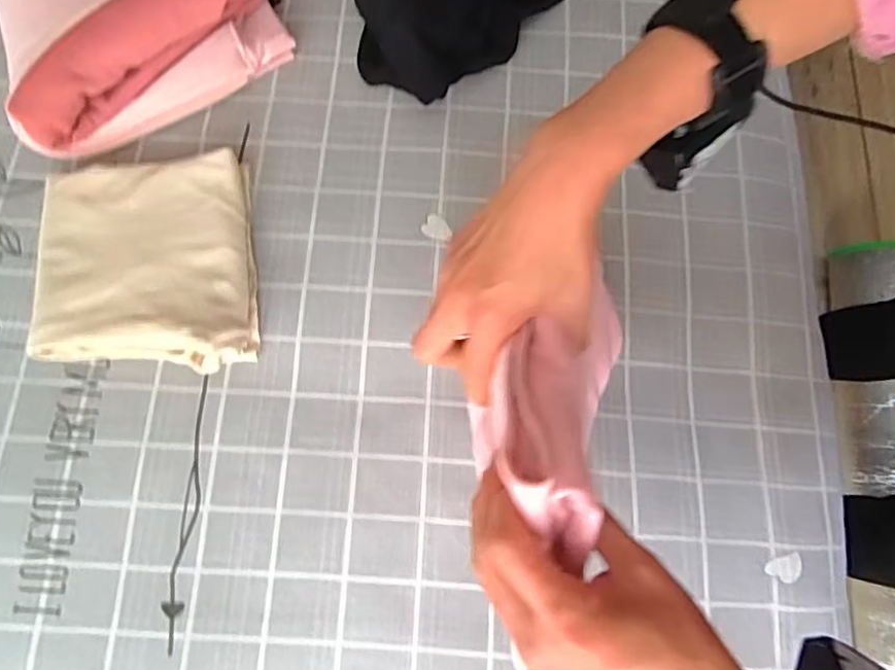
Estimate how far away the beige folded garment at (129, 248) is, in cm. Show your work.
Endpoints: (35, 269), (257, 269)
True size ~ 19.0 cm
Size in pixels = 257 - 35 = 222 px
Focal length ~ 600 px
Distance = focal length * true size / size in pixels = 600 * 19.0 / 222 = 51.4 cm
